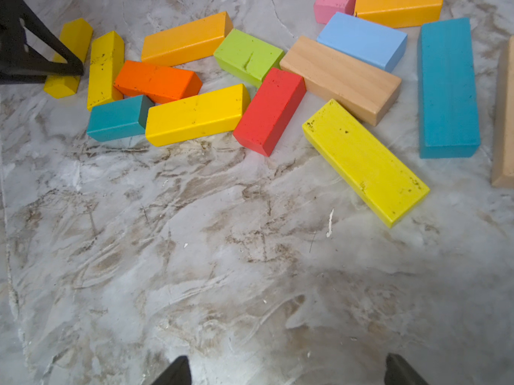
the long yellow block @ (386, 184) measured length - 0.088m
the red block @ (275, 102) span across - 0.032m
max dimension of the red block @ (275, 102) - 0.063m
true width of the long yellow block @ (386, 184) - 0.031m
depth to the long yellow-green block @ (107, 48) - 0.265m
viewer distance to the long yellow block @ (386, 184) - 0.153m
